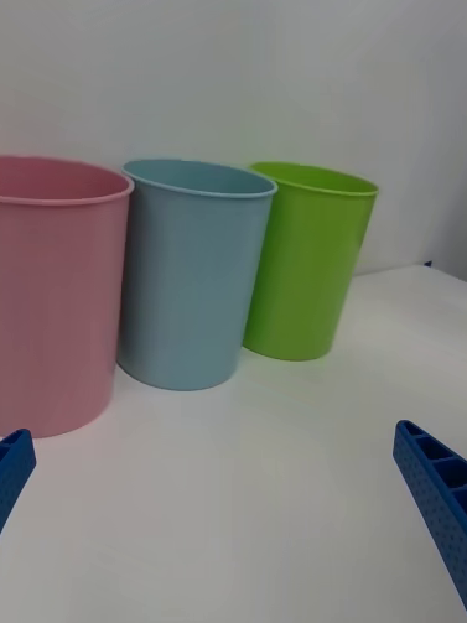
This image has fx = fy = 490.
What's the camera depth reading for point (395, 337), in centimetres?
73.9 cm
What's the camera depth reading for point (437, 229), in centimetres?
106.4 cm
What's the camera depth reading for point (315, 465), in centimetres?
46.2 cm
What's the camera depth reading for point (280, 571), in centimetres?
35.6 cm
